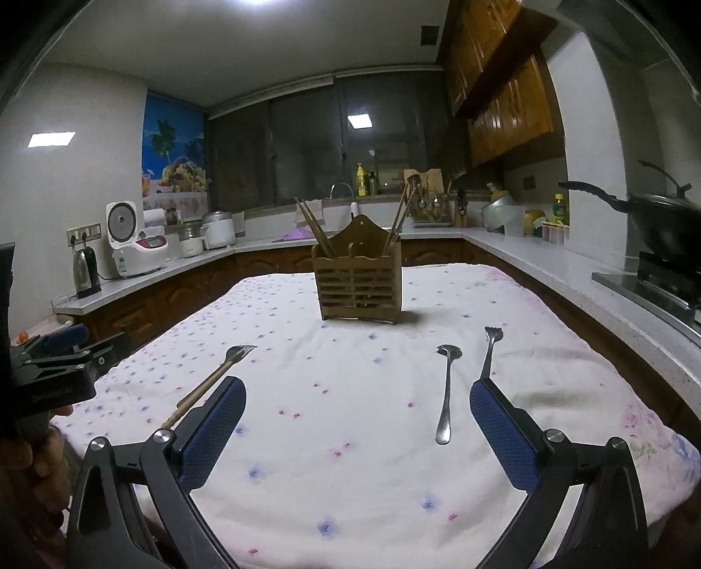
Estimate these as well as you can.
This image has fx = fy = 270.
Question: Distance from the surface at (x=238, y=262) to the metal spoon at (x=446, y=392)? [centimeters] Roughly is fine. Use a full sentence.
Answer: A string stretched from the metal spoon at (x=446, y=392) to the surface at (x=238, y=262) would measure 167 centimeters.

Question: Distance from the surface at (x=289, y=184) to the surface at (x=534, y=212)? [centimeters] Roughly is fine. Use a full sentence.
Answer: A string stretched from the surface at (x=534, y=212) to the surface at (x=289, y=184) would measure 189 centimeters.

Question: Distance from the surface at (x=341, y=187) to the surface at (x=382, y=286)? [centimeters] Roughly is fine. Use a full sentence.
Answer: A string stretched from the surface at (x=382, y=286) to the surface at (x=341, y=187) would measure 181 centimeters.

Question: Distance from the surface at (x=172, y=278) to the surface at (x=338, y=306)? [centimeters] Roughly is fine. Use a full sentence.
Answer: A string stretched from the surface at (x=338, y=306) to the surface at (x=172, y=278) would measure 109 centimeters.

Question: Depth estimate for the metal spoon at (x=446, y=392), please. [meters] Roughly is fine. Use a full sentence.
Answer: Measured from the camera, the metal spoon at (x=446, y=392) is 0.27 meters away.

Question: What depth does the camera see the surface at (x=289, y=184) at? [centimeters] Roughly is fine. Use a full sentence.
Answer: The distance between the lens and the surface at (x=289, y=184) is 214 centimeters.

